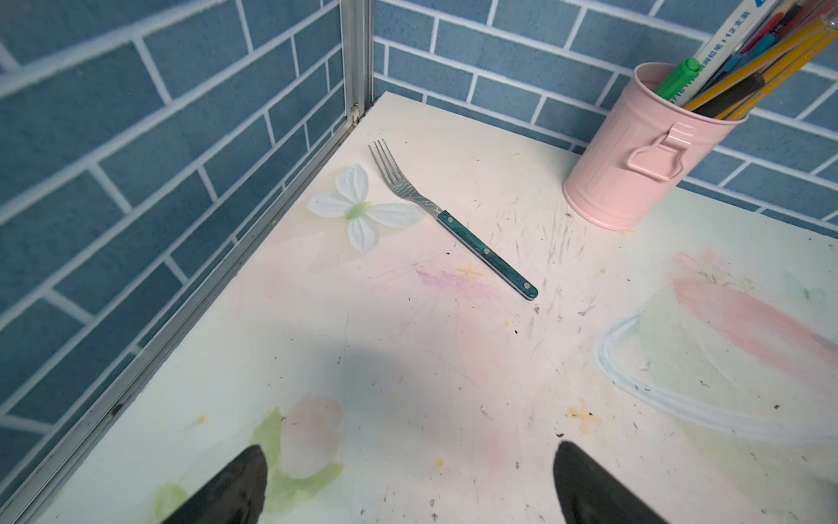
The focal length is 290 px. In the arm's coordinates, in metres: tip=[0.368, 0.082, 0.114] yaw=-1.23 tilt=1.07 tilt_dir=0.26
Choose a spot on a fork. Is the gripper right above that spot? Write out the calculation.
Fork: at (453, 222)
Where the gripper would land: (379, 480)
Offset right in the picture ≈ 0.063 m
Offset up in the picture ≈ 0.207 m
Picture right, in the arm's axes = (cos(yaw), sin(yaw)) = (cos(-1.23), sin(-1.23)) = (0.334, -0.942)
Picture up, in the arm's axes = (-sin(yaw), cos(yaw)) = (0.942, 0.334)
Move = offset right × picture right + offset up × picture up = 0.063 × (0.334, -0.942) + 0.207 × (0.942, 0.334) = (0.216, 0.010) m
New position = tip + move = (0.368, 0.082) + (0.216, 0.010) = (0.584, 0.092) m
Distance to move = √(0.216² + 0.010²) = 0.216 m
Lined up (within 0.02 m)? 0.216 ≥ 0.02, so no
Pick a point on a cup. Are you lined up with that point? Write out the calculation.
Cup: at (635, 173)
Where the gripper would land: (379, 480)
Offset right in the picture ≈ 0.228 m
Offset up in the picture ≈ 0.229 m
Picture right, in the arm's axes = (cos(yaw), sin(yaw)) = (cos(-1.23), sin(-1.23)) = (0.334, -0.942)
Picture up, in the arm's axes = (-sin(yaw), cos(yaw)) = (0.942, 0.334)
Move = offset right × picture right + offset up × picture up = 0.228 × (0.334, -0.942) + 0.229 × (0.942, 0.334) = (0.292, -0.138) m
New position = tip + move = (0.368, 0.082) + (0.292, -0.138) = (0.660, -0.056) m
Distance to move = √(0.292² + (-0.138)²) = 0.323 m
Lined up (within 0.02 m)? 0.323 ≥ 0.02, so no
